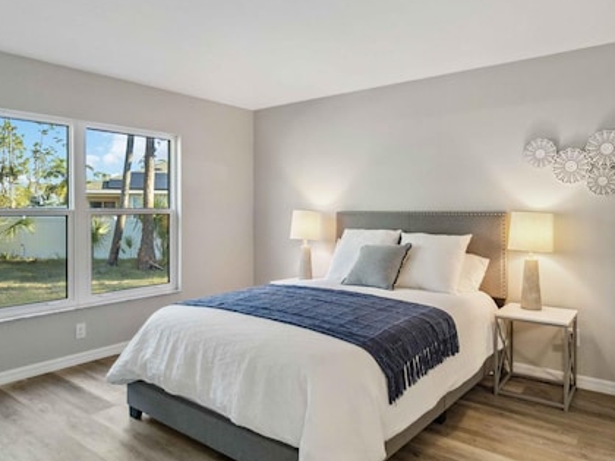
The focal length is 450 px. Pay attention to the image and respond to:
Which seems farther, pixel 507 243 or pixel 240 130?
pixel 240 130

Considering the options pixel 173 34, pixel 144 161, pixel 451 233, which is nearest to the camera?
pixel 173 34

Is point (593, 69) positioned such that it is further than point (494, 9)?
Yes

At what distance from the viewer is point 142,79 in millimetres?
4169

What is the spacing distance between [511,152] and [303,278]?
7.32 feet

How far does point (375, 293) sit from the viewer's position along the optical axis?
10.8 ft

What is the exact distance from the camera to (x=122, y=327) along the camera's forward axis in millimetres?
4289

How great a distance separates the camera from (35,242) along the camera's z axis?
150 inches

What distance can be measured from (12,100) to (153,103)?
1192 millimetres

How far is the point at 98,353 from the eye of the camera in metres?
4.11

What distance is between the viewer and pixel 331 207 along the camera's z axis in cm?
477

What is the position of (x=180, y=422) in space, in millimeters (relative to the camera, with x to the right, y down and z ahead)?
(-699, 1064, 2557)

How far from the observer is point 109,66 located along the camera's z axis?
3807 mm

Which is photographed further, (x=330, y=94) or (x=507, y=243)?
(x=330, y=94)

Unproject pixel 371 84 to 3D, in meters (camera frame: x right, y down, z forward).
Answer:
(0.62, -1.40, 4.23)

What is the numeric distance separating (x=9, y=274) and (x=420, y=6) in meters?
3.63

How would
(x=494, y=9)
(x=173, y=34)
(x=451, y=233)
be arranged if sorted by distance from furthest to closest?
(x=451, y=233) → (x=173, y=34) → (x=494, y=9)

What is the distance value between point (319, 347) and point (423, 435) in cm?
105

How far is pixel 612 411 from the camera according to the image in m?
2.89

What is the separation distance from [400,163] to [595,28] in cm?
184

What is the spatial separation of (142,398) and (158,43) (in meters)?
2.42

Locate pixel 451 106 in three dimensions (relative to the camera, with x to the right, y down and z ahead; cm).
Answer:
(127, -109, 385)

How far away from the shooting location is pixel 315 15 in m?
2.76
